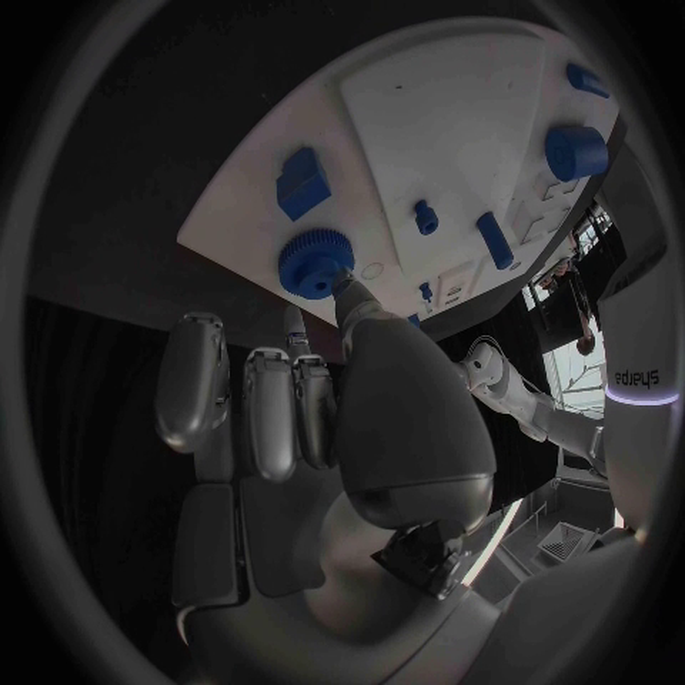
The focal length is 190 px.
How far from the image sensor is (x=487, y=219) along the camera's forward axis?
4.51 inches

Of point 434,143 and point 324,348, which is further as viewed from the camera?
point 324,348

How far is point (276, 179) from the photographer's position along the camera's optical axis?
0.085 meters

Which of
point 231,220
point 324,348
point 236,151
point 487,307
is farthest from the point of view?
point 487,307

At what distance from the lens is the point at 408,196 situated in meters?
0.097

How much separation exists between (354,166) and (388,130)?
29mm

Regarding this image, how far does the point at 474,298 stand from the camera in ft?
1.186

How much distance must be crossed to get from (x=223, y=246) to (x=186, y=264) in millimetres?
38

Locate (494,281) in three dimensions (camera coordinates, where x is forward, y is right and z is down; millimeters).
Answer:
(283, 294, -90)

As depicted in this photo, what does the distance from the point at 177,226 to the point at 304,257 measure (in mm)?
89

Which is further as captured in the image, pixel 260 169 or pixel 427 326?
pixel 427 326

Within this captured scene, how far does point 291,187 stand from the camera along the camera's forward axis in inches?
2.79

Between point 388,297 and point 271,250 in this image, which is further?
point 388,297

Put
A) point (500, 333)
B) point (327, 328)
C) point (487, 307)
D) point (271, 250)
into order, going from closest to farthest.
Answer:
point (271, 250), point (327, 328), point (487, 307), point (500, 333)

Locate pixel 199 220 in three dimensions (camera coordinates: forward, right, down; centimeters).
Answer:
(8.7, -8.2, -5.7)

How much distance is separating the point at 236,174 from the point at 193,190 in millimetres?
29

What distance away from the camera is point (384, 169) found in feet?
0.260

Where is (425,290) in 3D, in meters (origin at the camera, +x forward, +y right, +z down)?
(0.236, 0.117, -0.054)

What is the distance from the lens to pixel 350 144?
77mm

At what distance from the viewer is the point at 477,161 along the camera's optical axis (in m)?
0.076

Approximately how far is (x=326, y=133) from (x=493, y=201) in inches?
5.15

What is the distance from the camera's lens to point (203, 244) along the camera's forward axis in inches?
4.01
